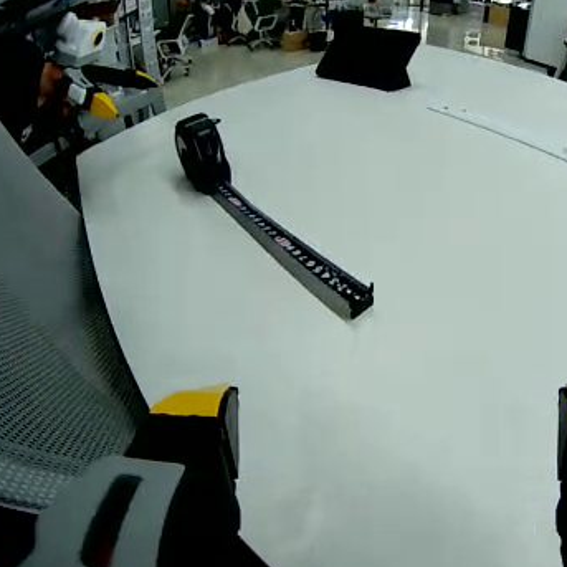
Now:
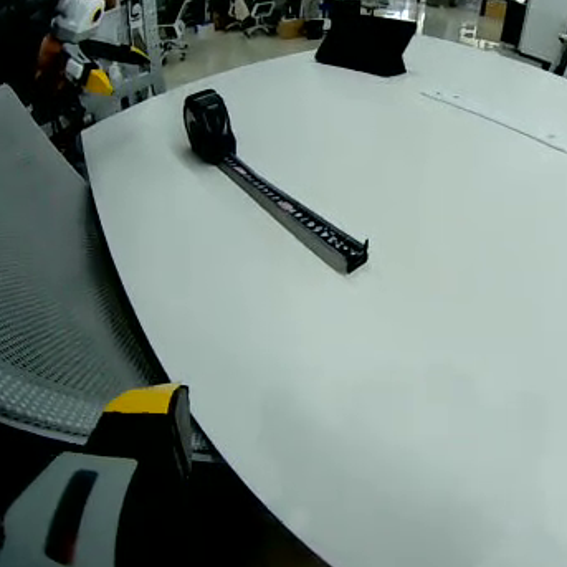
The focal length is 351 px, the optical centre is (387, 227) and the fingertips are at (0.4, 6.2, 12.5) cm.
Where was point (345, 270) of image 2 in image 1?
[349, 316]
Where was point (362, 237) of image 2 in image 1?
[367, 279]
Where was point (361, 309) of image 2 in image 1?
[367, 357]
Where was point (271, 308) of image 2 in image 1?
[269, 360]
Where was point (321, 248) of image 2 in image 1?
[322, 291]
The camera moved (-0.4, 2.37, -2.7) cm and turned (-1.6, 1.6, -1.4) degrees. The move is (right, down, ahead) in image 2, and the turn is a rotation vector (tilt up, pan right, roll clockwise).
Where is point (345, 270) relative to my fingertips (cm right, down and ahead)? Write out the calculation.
Same point in image 1: (349, 316)
Lens distortion: small
Corrected for the turn = (349, 316) rotated by (1.6, -1.6, 1.4) degrees = (337, 305)
Parallax in y = 305 - 270 = 35 px
Pixels from centre = 305 - 227 = 78 px
Depth = (focal length * move down - pixels from centre * move ahead) / parallax = (351 * 2.37 - 78 * (-2.7)) / 35 = (831.87 - (-210.6)) / 35 = 1042.47 / 35 = 29.8 cm
Right of the camera = (x - centre x) * depth / focal length = (345 - 387) * 29.8 / 351 = -3.6 cm
Down from the camera = (y - centre y) * depth / focal length = (270 - 227) * 29.8 / 351 = 3.7 cm
Offset = (right, down, depth) - fingertips = (-3.6, 3.7, 29.8) - (0.4, 6.2, 12.5) = (-4.0, -2.5, 17.3) cm
Would the fingertips close on that exact spot? no
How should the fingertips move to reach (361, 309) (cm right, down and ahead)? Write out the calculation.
Same point in image 1: (367, 357)
Lens distortion: too large to triangulate
Depth: about 26.7 cm
Right of the camera: about -2.0 cm
Down from the camera: about 6.4 cm
Offset = (right, down, depth) - fingertips = (-2.0, 6.4, 26.7) - (0.4, 6.2, 12.5) = (-2.4, 0.2, 14.2) cm
Would the fingertips close on that exact spot? no
